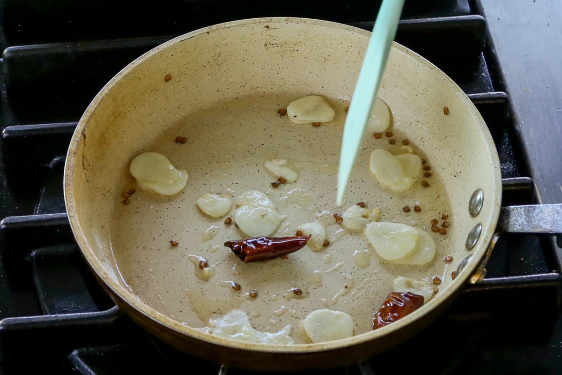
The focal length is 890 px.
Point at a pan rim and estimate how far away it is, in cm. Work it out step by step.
Position in the image: (238, 344)
Opposite edges: (66, 192), (491, 236)
Apparent size = √((491 − 66)² + (236 − 192)²) = 427 px
True size ≈ 19.2 cm
Depth = focal length × true size / apparent size = 890 × 19.2 / 427 = 40.0 cm
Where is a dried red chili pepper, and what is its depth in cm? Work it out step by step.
Position in the image: (266, 247)
Opposite edges: (225, 245), (307, 241)
Apparent size = √((307 − 225)² + (245 − 241)²) = 82 px
True size ≈ 4.2 cm
Depth = focal length × true size / apparent size = 890 × 4.2 / 82 = 45.6 cm
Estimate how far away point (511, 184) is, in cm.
47.5
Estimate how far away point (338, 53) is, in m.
0.516
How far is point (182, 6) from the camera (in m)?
0.560
